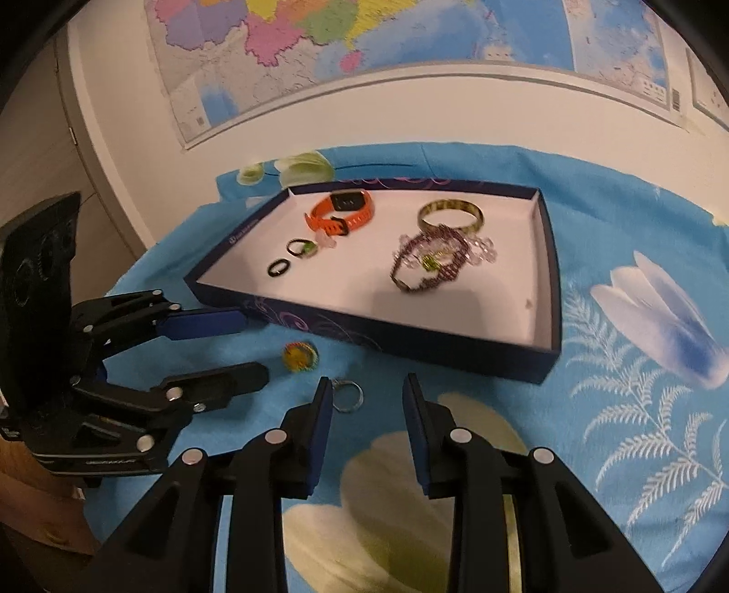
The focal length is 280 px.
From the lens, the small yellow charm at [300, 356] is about 0.168 meters away.
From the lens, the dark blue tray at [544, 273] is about 0.165 meters away.
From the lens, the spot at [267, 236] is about 0.299 meters away.
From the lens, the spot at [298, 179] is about 0.421 meters away.
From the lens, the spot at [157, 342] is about 0.220 meters away.
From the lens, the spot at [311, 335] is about 0.185 meters away.
